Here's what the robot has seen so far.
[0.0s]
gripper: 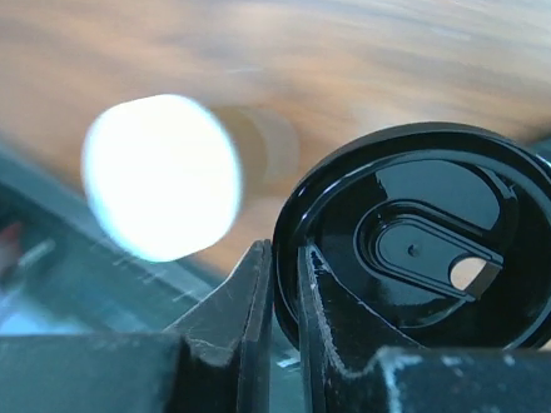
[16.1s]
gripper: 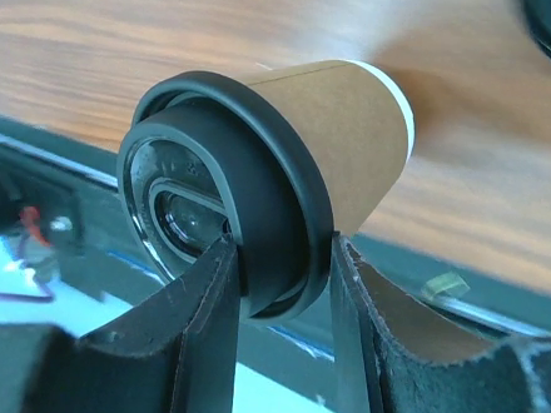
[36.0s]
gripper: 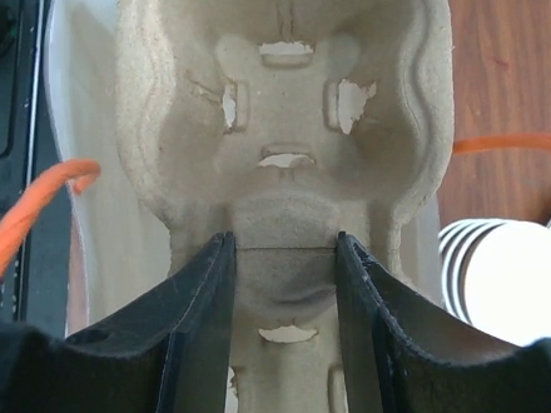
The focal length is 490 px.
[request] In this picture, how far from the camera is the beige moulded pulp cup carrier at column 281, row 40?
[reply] Roughly 6.9 inches.
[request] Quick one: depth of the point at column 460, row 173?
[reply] Roughly 19.0 inches.
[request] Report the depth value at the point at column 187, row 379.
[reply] Roughly 3.1 inches.
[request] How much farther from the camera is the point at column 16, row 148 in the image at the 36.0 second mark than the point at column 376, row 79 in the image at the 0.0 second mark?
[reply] 3.9 inches.
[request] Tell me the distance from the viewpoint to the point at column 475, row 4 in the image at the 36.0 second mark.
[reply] Roughly 19.5 inches.
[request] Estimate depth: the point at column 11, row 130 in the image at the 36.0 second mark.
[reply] Roughly 15.4 inches.
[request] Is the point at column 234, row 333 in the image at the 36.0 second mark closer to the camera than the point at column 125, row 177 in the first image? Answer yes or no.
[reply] Yes.
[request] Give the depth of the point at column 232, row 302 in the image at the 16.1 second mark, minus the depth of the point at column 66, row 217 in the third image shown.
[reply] -11.7 inches.
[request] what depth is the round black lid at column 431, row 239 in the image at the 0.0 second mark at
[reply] Roughly 6.0 inches.
